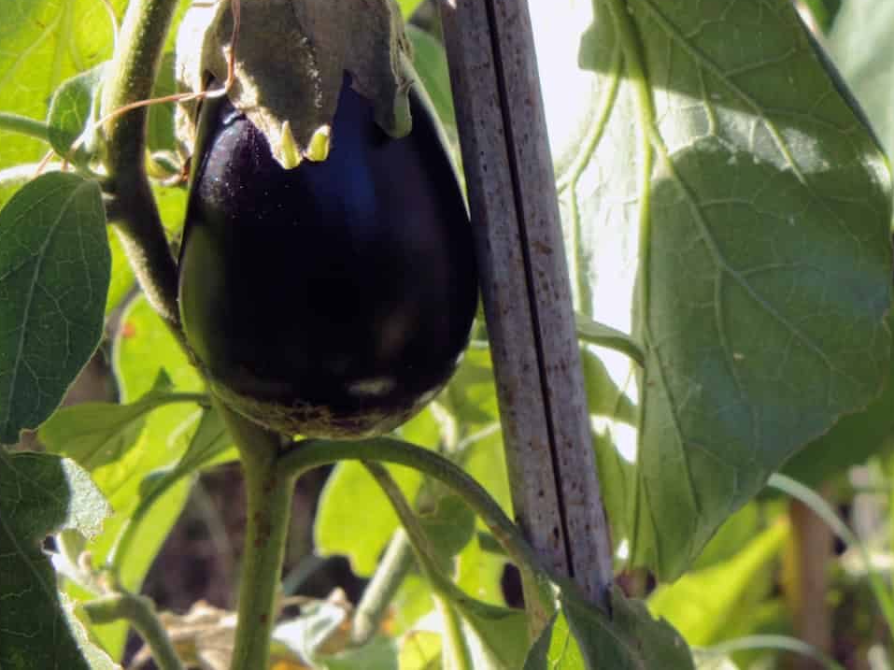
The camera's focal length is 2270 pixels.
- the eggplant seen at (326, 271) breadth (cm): 8.4
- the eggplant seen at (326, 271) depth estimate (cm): 64.5
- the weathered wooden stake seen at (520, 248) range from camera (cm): 69.2
